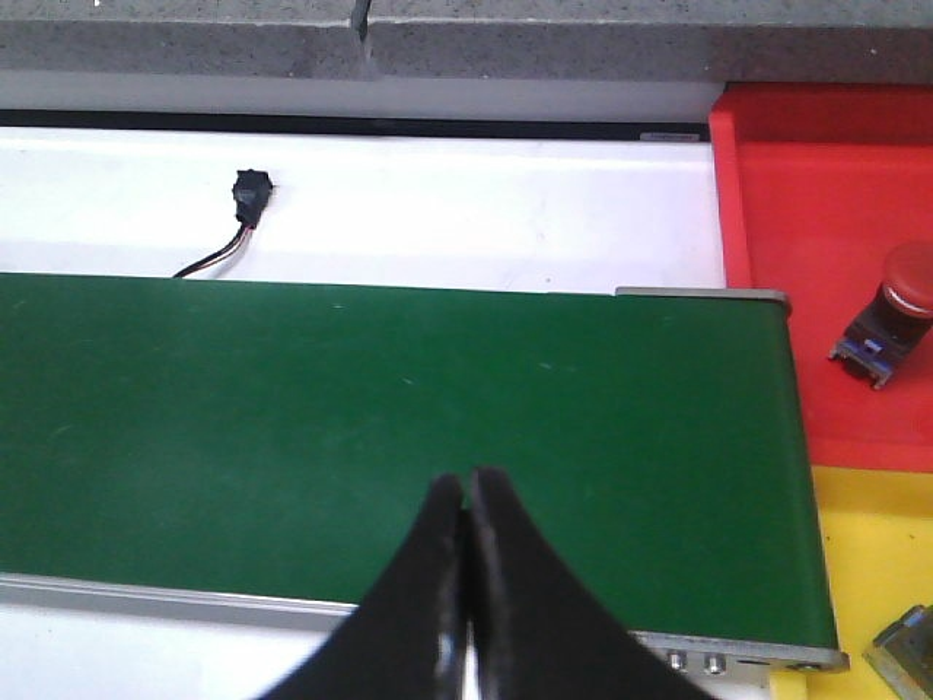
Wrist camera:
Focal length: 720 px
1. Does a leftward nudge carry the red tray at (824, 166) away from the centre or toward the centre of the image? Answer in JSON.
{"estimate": "toward the centre"}
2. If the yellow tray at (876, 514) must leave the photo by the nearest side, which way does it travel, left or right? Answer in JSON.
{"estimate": "right"}
